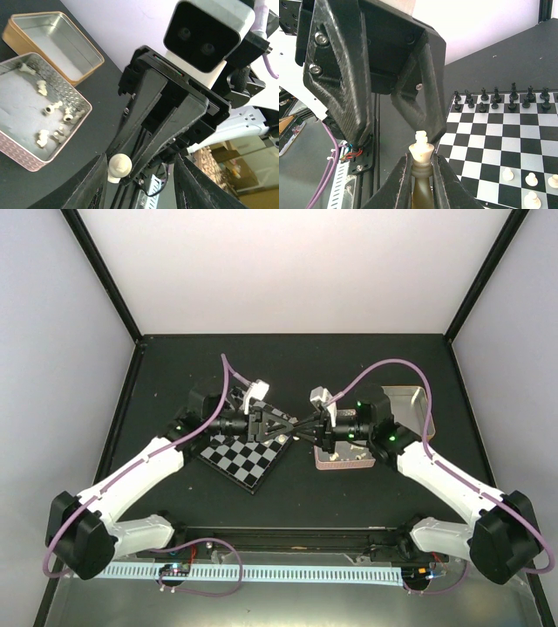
From the camera, how far is the pink tin at pixel (x=26, y=158), in millimetres?

It's about 266 millimeters away.

Camera-to-pixel (x=119, y=79) range, in millimetres?

Looks like 650 millimeters.

Please tell me the depth of pixel (x=85, y=22) as seen from the camera. Report lengths in millimetres.

Its depth is about 682 millimeters.

Pixel (x=247, y=111) to the pink tin at pixel (x=26, y=158), how far, in millimetres?

About 471 millimeters, straight-line.

If you measured straight from pixel (x=65, y=17) to pixel (x=89, y=166) with a ruler, what would you get, in millimetres?

roughly 530 millimeters

How much more remote from the camera is pixel (x=247, y=111) than pixel (x=89, y=166), in millimetres?

By about 339 millimeters.

